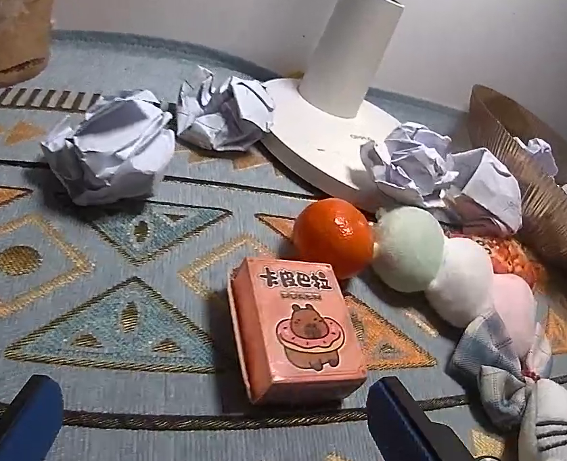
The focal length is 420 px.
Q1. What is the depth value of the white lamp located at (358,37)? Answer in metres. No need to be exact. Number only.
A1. 0.27

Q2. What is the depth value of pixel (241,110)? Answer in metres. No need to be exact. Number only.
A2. 0.23

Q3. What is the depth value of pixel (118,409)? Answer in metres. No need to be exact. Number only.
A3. 0.12

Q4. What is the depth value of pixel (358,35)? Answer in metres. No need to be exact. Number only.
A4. 0.27

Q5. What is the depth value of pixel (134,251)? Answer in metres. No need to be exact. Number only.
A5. 0.17

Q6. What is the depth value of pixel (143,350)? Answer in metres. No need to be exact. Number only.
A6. 0.14

